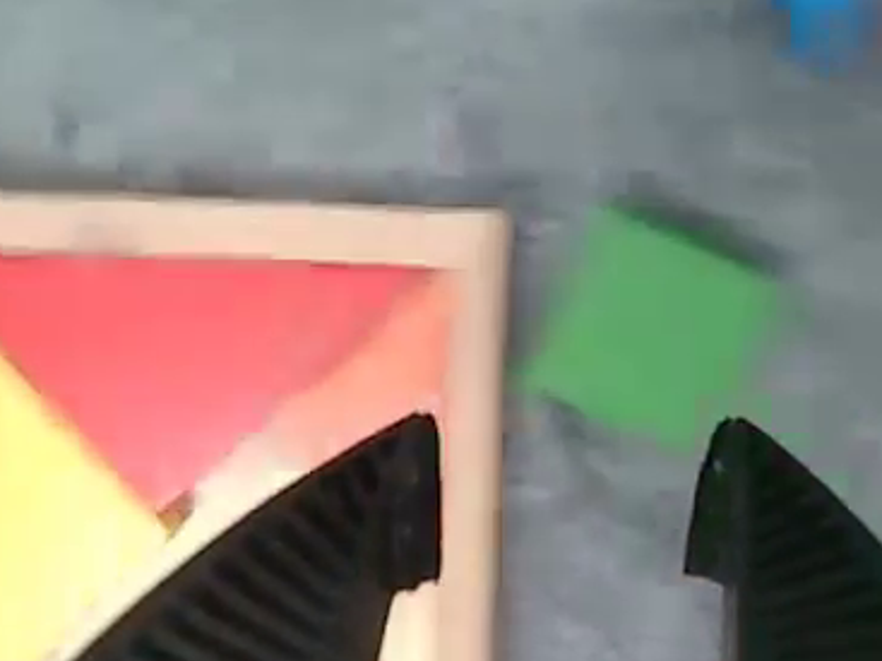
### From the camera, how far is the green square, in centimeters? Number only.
18.5

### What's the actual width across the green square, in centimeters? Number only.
3.5

